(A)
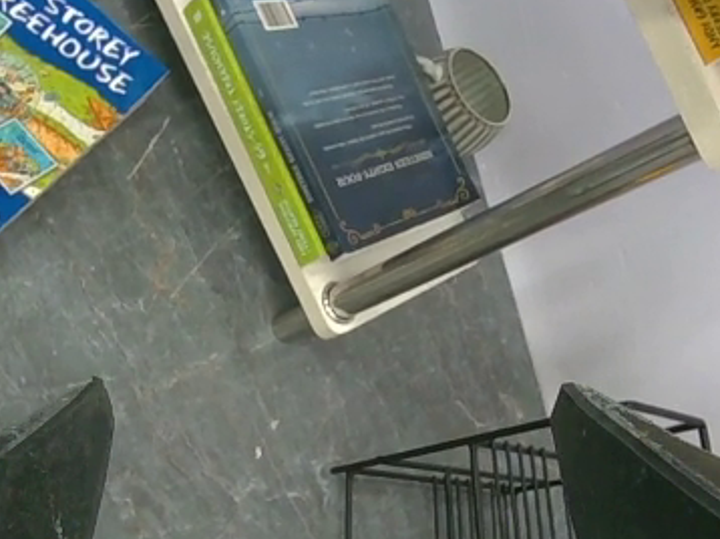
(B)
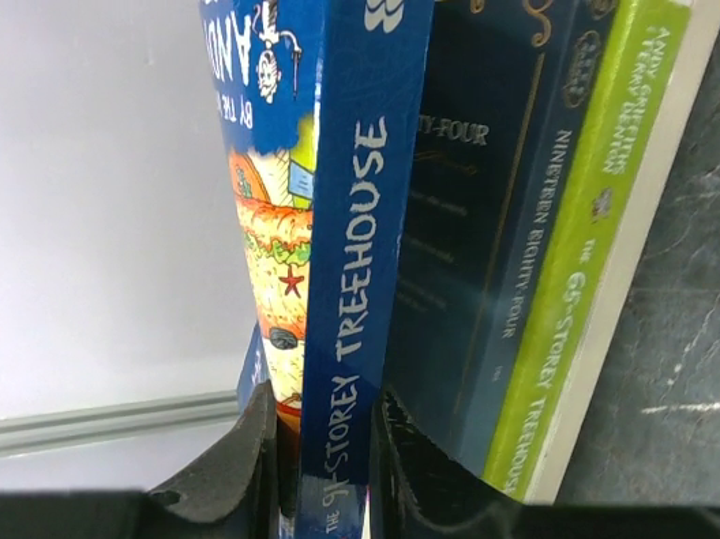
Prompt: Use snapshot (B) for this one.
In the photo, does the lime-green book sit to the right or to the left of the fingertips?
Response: right

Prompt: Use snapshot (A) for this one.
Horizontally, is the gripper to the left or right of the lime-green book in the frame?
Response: right

